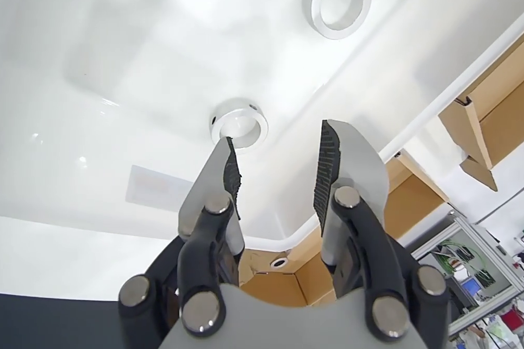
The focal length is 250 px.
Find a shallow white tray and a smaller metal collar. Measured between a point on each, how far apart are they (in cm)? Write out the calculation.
Shallow white tray: pixel (56, 148), depth: about 18.6 cm
Smaller metal collar: pixel (241, 123), depth: about 23.1 cm
Difference in the image plane: about 13.3 cm
Depth difference = 23.1 - 18.6 = 4.5 cm
Straight-line distance = sqrt(difference in the image plane^2 + depth difference^2) = sqrt(13.3^2 + 4.5^2) = 14.0 cm
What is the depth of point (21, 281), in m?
0.255
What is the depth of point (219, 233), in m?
0.079
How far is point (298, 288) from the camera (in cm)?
47.7
